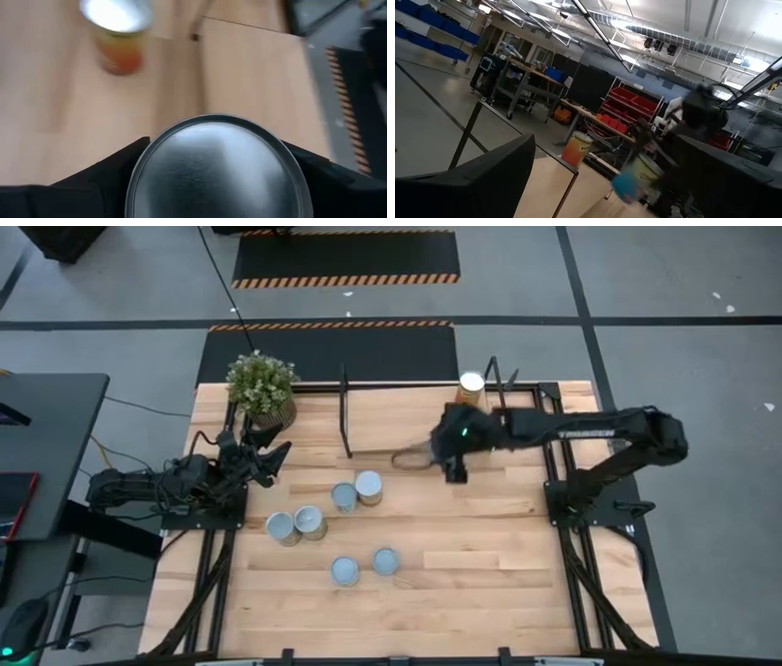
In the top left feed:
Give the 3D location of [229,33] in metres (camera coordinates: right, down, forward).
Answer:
(0.058, -0.117, 0.300)

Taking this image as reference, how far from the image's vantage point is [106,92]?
265 millimetres

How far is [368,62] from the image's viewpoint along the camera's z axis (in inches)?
71.23

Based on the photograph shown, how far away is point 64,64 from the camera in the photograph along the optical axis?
0.849 ft

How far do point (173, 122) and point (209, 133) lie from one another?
7.92 inches

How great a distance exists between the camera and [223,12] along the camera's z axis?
0.372 m

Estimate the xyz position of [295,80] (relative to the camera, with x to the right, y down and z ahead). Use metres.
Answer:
(0.164, -0.046, 0.310)

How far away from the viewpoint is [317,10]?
1893 mm

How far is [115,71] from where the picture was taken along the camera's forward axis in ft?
0.881

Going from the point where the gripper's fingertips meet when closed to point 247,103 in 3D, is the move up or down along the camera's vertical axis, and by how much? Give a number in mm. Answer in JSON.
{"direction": "up", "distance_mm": 28}

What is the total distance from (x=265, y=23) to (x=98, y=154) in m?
0.386

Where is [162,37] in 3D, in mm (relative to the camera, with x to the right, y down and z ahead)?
(-49, -118, 317)

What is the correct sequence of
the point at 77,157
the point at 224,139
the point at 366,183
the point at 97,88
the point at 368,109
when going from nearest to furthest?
1. the point at 366,183
2. the point at 224,139
3. the point at 77,157
4. the point at 97,88
5. the point at 368,109

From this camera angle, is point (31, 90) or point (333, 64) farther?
point (333, 64)

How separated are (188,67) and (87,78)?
0.486 ft

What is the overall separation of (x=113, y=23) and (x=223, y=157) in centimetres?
17.6

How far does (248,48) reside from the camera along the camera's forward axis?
302 mm

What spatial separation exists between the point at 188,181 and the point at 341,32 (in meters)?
2.477

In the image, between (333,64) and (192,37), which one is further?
(333,64)

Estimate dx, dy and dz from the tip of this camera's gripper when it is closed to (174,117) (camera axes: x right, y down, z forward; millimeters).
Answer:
(-36, -7, 175)

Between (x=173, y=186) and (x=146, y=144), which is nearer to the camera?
(x=173, y=186)

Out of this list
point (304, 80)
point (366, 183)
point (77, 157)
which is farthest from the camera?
point (304, 80)

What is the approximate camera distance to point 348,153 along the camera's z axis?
1418mm

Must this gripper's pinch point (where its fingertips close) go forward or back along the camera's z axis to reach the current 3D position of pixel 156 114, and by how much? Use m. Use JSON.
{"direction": "forward", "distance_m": 0.168}

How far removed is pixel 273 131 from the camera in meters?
0.270

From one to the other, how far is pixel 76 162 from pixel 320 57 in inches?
77.75

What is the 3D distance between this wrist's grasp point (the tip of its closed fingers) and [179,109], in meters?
0.184
